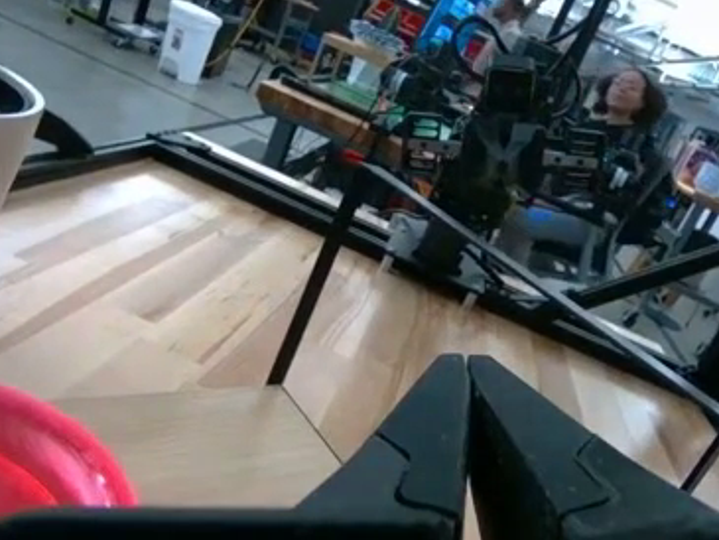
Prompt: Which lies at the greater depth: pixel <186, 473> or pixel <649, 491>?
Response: Pixel <186, 473>

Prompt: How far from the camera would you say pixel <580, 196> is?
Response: 62.7cm

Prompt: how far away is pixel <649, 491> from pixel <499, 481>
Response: 2.2cm

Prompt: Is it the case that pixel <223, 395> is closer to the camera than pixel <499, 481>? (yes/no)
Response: No

